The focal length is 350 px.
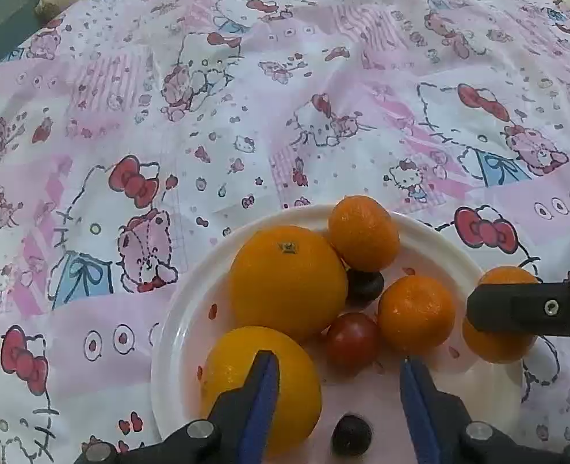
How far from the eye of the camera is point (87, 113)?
32.1 centimetres

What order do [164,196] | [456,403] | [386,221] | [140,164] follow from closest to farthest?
[456,403] → [386,221] → [164,196] → [140,164]

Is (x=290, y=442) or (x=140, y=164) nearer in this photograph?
(x=290, y=442)

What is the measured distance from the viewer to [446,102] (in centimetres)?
29.5

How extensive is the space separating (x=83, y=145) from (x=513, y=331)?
36.7 centimetres

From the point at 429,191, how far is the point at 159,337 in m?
0.202

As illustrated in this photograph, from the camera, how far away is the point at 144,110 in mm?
329

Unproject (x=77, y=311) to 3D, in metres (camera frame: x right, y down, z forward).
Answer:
(-0.137, 0.047, 0.199)

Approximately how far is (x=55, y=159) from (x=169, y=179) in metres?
0.145

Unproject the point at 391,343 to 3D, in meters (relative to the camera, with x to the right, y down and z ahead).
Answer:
(0.056, 0.059, 0.174)

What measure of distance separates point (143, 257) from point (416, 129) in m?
0.235

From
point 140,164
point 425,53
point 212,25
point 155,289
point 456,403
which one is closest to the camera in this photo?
point 456,403

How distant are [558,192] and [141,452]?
31.2 cm

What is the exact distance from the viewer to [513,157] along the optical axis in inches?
9.83

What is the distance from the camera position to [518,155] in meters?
0.250

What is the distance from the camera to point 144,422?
16.5 cm

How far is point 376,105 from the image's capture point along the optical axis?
0.991 feet

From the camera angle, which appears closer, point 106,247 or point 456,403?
point 456,403

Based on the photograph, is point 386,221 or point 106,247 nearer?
point 386,221

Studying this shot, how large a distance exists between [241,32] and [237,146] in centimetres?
21.3

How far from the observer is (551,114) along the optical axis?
261 millimetres

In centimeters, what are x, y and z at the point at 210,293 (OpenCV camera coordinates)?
(-4.5, 3.5, 20.4)

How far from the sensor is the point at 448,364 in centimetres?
17.6
